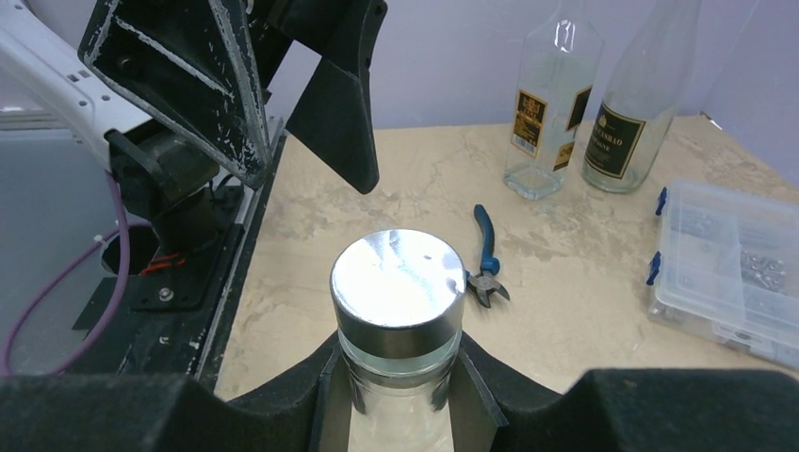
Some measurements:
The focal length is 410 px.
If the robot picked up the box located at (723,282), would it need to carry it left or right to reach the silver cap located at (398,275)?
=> left
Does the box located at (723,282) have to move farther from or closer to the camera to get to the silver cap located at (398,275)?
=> closer
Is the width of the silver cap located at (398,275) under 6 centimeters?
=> Yes.
